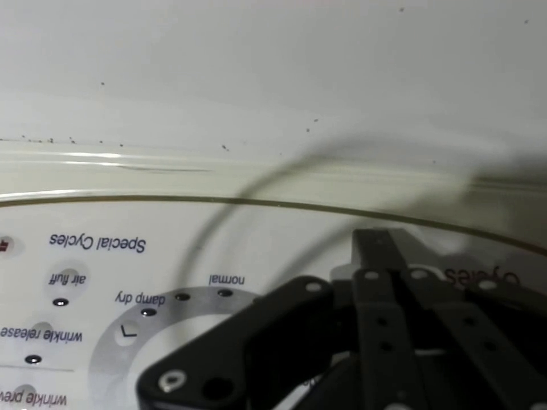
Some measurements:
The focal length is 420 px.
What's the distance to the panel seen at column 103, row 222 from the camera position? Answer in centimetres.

Around 18.9 cm.

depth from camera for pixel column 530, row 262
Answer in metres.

It's roughly 0.170 m from the lens.

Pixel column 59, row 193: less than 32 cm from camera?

Yes

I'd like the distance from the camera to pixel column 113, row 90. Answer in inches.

That's 7.4 in.

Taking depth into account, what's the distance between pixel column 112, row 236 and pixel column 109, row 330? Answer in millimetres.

Close to 40 mm.

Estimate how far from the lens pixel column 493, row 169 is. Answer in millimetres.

Estimated at 188 mm.

